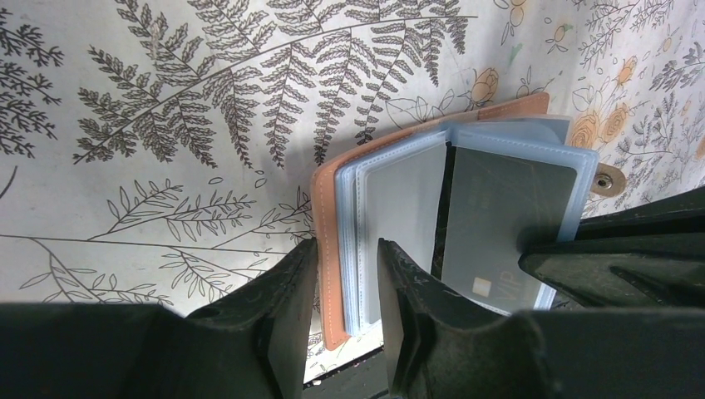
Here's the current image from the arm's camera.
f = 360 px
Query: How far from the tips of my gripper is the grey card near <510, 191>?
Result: 77mm, roughly.
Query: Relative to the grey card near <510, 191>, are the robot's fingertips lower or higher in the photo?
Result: The robot's fingertips are lower in the photo.
